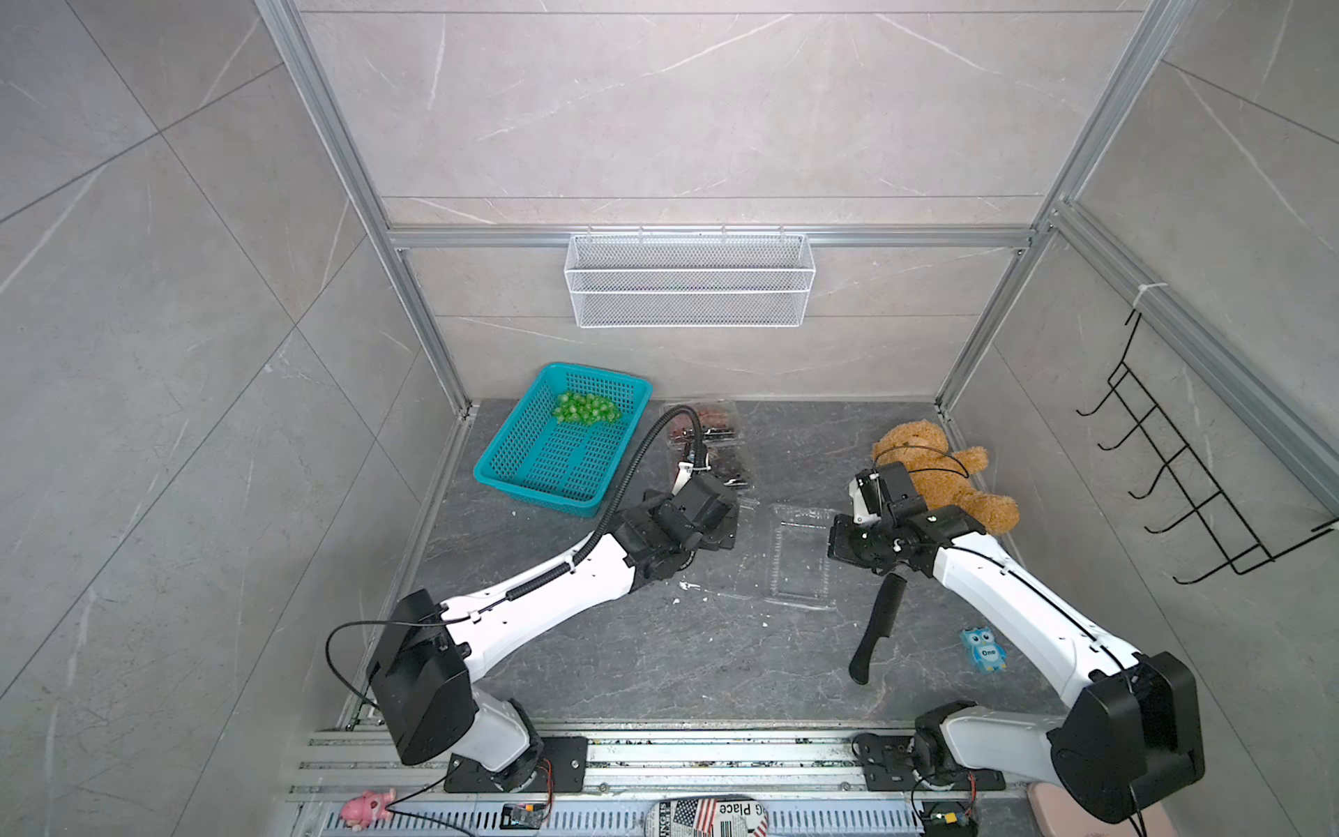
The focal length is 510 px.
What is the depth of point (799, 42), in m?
0.722
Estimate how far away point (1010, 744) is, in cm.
54.2
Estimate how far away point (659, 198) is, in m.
0.895
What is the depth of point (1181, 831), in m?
0.709
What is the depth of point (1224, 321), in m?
0.639
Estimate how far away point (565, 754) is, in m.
0.757
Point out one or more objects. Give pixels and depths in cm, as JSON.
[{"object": "black wire hook rack", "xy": [1209, 494], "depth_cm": 63.2}, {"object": "green grape bunch", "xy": [582, 407], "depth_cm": 115.5}, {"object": "white wire mesh shelf", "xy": [606, 288], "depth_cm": 95.5}, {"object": "black knife", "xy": [858, 669], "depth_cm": 83.8}]
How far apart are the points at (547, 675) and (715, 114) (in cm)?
93.3
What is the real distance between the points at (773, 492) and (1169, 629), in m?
0.628
